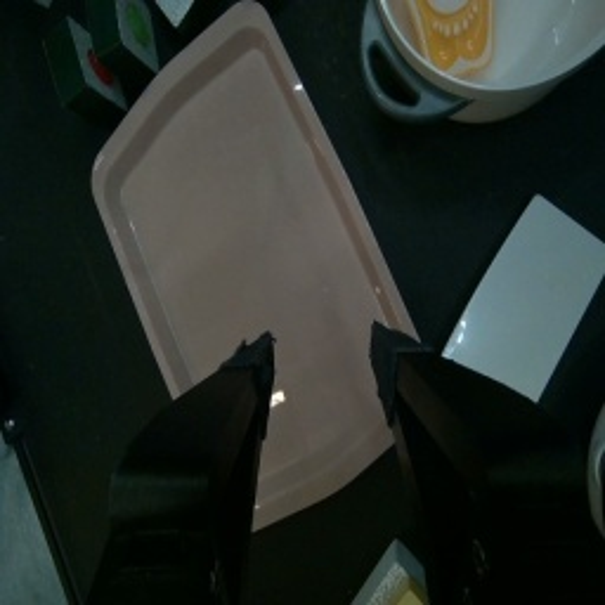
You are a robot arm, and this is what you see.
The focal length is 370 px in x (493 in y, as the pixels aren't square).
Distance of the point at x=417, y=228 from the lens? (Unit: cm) 21.5
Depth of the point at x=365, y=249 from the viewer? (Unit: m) 0.216
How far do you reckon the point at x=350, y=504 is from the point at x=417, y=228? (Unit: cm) 13.2
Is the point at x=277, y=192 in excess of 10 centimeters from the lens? Yep
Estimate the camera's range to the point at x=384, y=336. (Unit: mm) 131
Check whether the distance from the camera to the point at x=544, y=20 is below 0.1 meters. Nope
